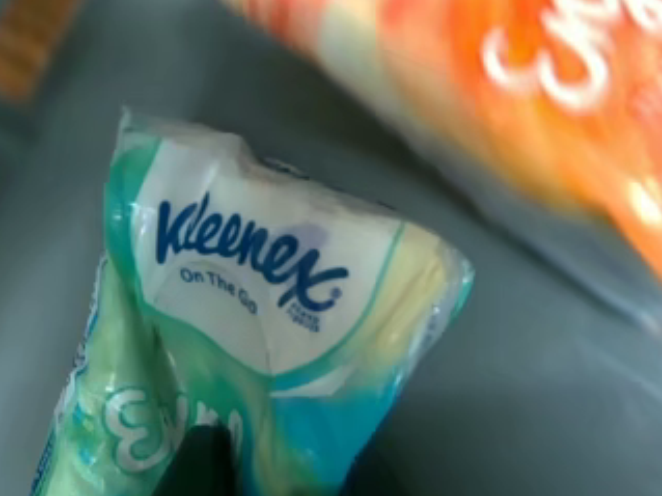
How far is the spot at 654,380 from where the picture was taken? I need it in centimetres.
Approx. 9.8 centimetres.

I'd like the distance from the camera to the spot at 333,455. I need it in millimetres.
Approx. 79 millimetres.

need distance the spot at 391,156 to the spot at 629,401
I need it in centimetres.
Approx. 4.8 centimetres.

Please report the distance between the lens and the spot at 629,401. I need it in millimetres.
Approx. 98 millimetres.

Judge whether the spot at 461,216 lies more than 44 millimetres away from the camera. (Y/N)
Y.

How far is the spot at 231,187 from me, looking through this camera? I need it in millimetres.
Approx. 83 millimetres.

